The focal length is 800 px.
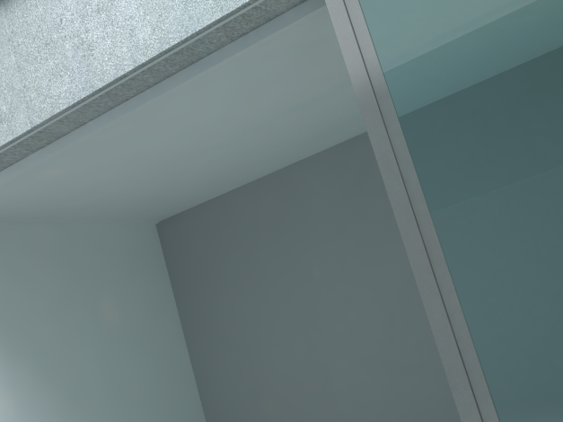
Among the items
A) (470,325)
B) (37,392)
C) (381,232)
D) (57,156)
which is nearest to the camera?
(470,325)

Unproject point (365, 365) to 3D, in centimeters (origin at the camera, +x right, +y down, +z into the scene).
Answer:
(48, 89, 465)

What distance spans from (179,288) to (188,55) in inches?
103

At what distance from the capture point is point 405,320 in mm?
4532

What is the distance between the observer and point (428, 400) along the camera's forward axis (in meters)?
4.46

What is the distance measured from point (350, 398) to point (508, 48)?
2860mm

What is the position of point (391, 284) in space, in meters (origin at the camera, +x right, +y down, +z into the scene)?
(0.62, 0.41, 4.58)

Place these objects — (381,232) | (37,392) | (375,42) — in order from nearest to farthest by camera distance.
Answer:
(375,42), (37,392), (381,232)

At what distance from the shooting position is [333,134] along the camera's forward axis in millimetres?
4525

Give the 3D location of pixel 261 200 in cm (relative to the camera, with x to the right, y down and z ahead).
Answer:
(-13, -7, 502)

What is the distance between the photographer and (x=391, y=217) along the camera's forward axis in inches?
181

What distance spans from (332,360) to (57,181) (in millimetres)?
1946

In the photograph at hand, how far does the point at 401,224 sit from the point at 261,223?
2632 millimetres

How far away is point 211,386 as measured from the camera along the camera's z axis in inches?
204

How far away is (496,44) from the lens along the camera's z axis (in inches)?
91.1

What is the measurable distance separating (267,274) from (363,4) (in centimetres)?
271

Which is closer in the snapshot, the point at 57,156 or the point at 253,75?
the point at 253,75

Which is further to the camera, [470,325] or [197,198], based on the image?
[197,198]

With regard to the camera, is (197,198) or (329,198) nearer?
(329,198)

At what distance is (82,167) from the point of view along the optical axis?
3.79 meters

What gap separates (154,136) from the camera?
3652mm

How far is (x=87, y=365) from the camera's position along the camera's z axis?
14.7ft

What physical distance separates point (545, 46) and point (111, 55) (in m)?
1.59
